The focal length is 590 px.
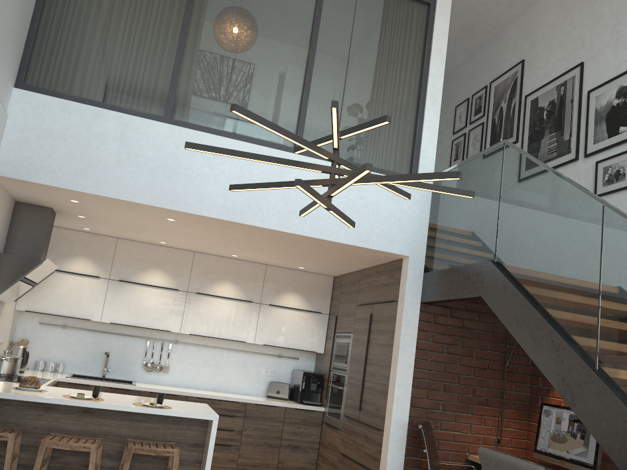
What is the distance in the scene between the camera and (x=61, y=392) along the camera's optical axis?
471 centimetres

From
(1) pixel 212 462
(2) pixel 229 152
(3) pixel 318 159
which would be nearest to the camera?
(2) pixel 229 152

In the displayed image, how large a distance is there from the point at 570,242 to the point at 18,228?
14.9ft

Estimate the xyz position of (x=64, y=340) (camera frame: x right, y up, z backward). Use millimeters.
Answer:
(-2782, -1177, -6561)

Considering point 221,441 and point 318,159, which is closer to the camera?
point 318,159

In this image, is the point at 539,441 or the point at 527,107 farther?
the point at 527,107

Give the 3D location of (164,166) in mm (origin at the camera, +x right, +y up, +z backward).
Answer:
(-1211, 559, -4787)

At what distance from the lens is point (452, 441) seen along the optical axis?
5.16m

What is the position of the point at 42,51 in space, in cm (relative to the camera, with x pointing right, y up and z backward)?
(-215, 146, -469)

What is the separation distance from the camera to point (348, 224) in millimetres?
2583

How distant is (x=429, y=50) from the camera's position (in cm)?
573

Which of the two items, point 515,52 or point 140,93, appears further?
point 515,52

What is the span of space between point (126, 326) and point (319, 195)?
5154mm

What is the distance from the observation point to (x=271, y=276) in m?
7.04

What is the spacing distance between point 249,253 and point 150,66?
228cm

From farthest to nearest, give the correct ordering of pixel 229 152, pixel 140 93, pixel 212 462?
pixel 212 462
pixel 140 93
pixel 229 152

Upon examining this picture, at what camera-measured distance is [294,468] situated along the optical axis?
6499 millimetres

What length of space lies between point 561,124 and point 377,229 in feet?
7.09

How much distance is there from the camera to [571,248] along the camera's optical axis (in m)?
3.58

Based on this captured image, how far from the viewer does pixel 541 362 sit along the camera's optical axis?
141 inches

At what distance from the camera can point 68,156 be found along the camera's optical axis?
4.58 meters

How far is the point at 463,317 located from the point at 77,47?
13.2 ft

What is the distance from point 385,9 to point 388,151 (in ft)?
4.64
